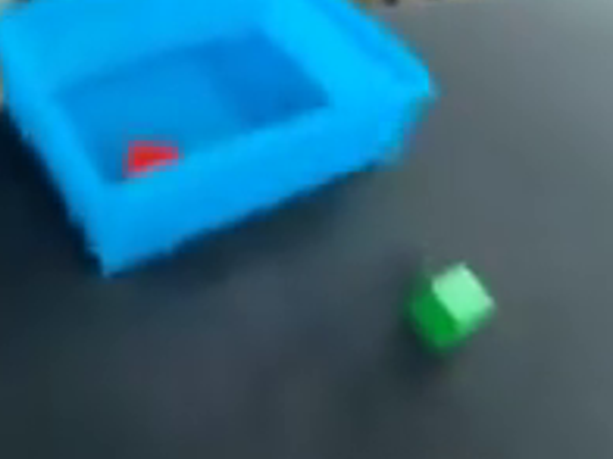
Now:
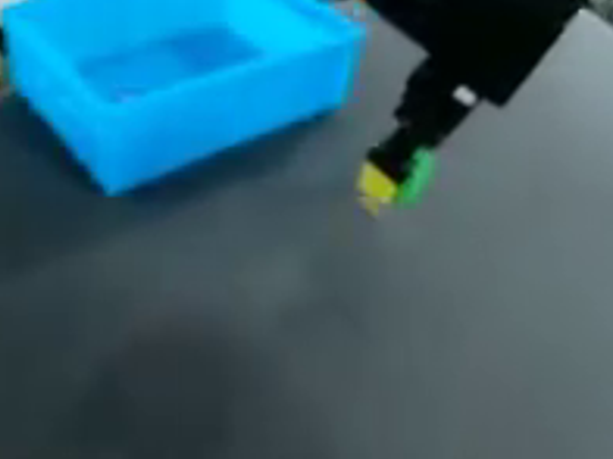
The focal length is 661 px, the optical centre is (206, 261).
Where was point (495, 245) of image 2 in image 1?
[549, 356]
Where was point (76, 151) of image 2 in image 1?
[72, 209]
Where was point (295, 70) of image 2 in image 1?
[346, 123]
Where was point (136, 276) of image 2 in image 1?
[133, 390]
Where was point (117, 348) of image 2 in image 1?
out of view
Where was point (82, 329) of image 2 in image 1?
out of view
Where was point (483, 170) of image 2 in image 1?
[545, 250]
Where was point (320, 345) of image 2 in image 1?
out of view
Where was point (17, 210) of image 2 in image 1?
out of view
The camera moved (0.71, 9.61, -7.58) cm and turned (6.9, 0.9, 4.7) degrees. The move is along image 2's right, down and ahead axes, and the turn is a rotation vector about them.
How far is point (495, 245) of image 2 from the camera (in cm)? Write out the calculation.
Same point in image 1: (549, 356)
Lens distortion: too large to triangulate
Depth ≈ 43.4 cm
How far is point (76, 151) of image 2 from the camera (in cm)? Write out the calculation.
Same point in image 1: (72, 209)
Lens distortion: small
Corrected for the turn = (72, 209) rotated by (-6.9, -0.9, -4.7) degrees = (61, 300)
Disparity in y = 300 - 151 = 149 px
Pixels from centre = 300 - 261 = 39 px
Depth = (focal length × move down - pixels from centre × move ahead) / disparity = (661 × 9.61 - 39 × (-7.58)) / 149 = (6352.21 - (-295.62)) / 149 = 6647.83 / 149 = 44.6 cm
